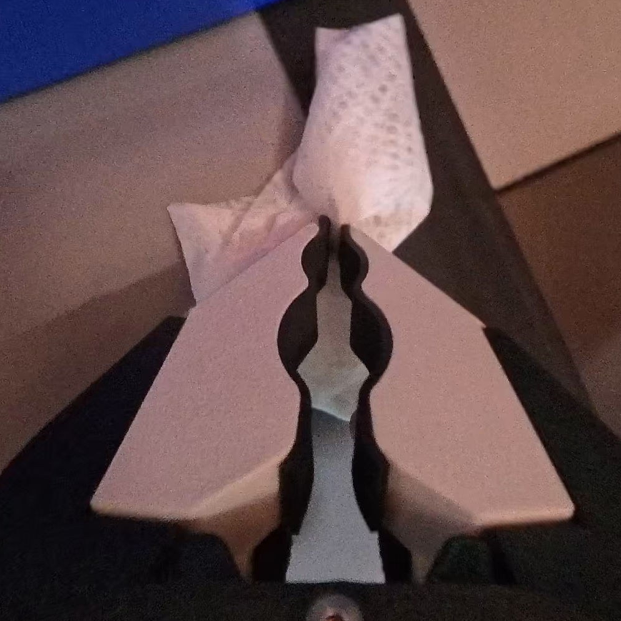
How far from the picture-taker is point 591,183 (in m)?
0.16

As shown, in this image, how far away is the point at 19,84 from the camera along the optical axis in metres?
0.14

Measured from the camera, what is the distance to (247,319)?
0.10m

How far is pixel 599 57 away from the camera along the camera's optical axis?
16.3 centimetres

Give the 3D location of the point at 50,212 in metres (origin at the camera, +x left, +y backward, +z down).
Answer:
(0.073, -0.146, -0.029)

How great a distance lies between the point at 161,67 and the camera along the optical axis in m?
0.15

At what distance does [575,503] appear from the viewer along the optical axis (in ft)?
0.21

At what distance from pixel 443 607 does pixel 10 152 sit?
0.507 ft

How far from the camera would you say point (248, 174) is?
0.498 ft

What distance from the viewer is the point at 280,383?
0.274 ft

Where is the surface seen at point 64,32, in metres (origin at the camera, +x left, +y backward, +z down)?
(0.059, -0.121, -0.068)

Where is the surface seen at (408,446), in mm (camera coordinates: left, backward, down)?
(-14, -73, 19)

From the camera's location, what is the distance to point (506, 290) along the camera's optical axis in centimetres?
15.9

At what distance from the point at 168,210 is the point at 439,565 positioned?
120 mm
